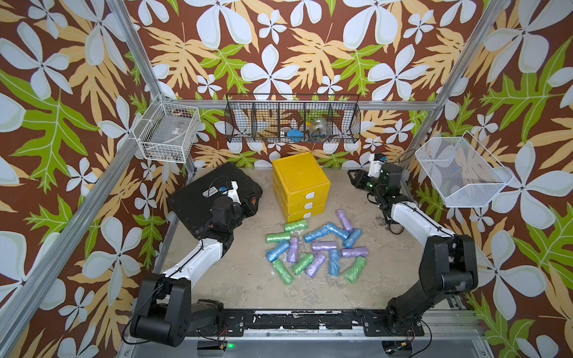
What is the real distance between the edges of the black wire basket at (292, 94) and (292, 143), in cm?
20.9
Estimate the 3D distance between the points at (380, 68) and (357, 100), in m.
0.135
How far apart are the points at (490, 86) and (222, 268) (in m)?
1.160
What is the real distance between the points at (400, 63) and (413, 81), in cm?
10.6
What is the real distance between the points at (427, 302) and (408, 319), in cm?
15.5
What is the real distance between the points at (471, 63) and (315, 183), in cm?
72.0
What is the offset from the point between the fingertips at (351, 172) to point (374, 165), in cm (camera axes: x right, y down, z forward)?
5.8, -1.9, -9.1
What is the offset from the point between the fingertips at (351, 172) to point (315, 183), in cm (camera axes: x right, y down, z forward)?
-14.9, 4.5, -2.5
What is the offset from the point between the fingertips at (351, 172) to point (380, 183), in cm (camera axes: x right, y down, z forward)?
4.7, 5.3, -17.4
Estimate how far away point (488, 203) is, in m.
0.720
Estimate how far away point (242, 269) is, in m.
0.879
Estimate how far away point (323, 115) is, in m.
0.977
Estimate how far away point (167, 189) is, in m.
1.034
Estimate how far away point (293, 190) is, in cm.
85.5
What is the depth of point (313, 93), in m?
0.931
